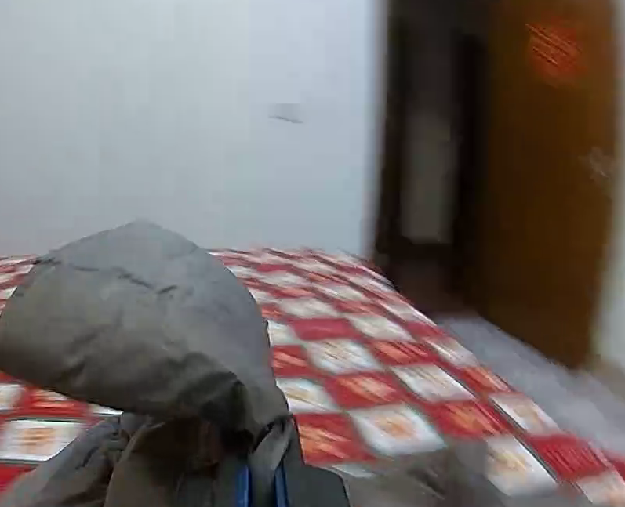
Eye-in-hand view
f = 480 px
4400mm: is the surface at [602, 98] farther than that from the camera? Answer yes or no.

no

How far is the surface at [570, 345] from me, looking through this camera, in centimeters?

around 203.6cm

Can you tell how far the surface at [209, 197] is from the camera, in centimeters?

around 207.8cm

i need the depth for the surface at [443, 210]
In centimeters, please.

around 383.5cm

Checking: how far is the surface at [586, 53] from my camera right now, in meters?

around 1.835m

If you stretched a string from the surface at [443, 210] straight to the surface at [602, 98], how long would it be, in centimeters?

around 209.0cm

